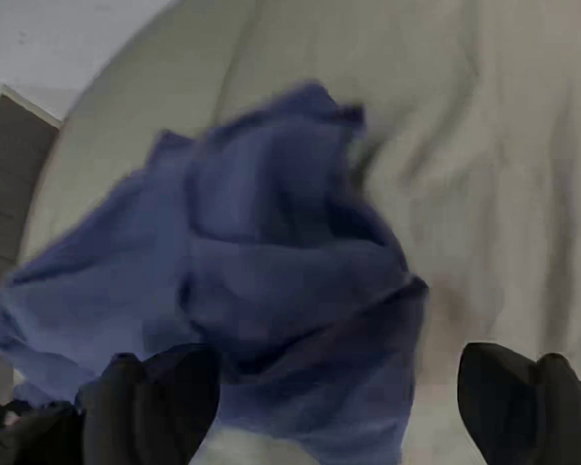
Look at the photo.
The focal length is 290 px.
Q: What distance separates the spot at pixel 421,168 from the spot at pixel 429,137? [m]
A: Looks like 0.023m.
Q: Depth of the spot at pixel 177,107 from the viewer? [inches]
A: Somewhere near 12.4in.
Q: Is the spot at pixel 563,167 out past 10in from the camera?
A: no
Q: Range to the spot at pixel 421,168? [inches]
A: Approximately 5.9in.
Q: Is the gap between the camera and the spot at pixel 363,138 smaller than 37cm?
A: yes
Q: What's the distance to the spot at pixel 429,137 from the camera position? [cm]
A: About 15.2cm.
